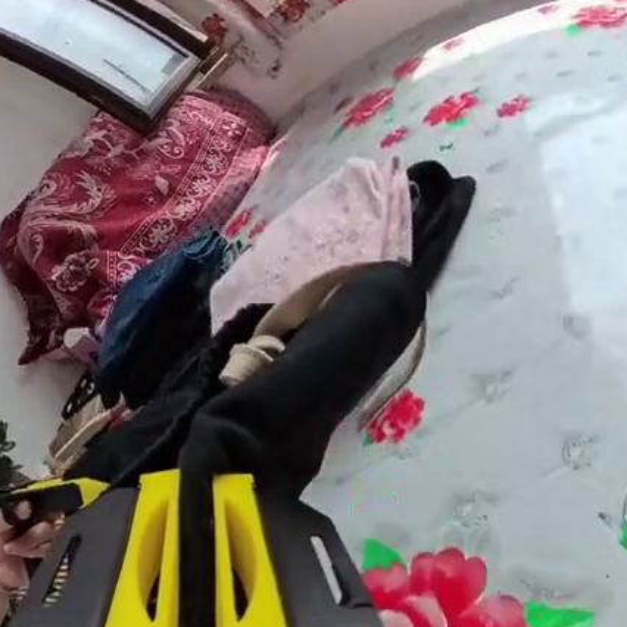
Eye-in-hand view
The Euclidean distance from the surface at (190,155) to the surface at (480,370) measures 58.0 in.
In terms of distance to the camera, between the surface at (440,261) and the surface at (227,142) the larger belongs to the surface at (227,142).
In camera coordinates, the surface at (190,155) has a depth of 64.2 in.
